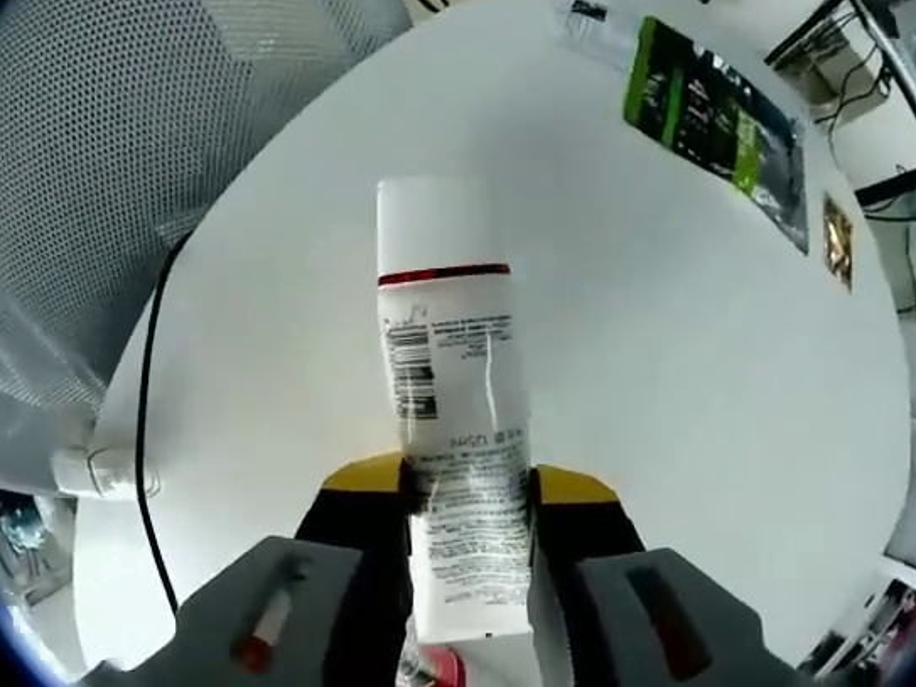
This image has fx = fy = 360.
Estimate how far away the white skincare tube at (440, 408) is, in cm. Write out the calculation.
Physical span ≈ 4.0 cm
Opposite edges: (395, 414), (524, 399)
Span in the image = √((524 - 395)² + (414 - 399)²) = 130 px
Depth = focal length · physical span / span in the image = 360 · 4.0 / 130 = 11.1 cm
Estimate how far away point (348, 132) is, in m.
0.14
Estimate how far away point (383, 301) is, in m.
0.11
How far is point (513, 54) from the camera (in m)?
0.15
